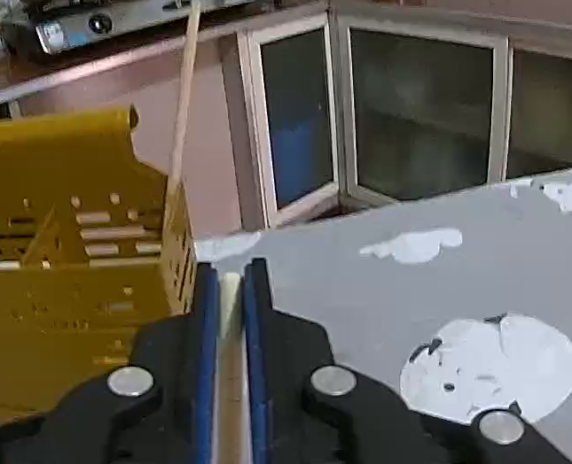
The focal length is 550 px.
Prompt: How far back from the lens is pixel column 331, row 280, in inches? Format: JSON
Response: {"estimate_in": 15.3}

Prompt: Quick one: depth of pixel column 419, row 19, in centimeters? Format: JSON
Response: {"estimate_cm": 125.3}

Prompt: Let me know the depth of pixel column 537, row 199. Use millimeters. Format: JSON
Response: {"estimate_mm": 446}

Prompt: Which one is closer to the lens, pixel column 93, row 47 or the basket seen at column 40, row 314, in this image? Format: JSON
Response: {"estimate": "basket seen at column 40, row 314"}

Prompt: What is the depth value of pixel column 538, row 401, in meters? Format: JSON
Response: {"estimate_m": 0.279}

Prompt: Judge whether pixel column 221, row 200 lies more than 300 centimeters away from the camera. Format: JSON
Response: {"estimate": false}

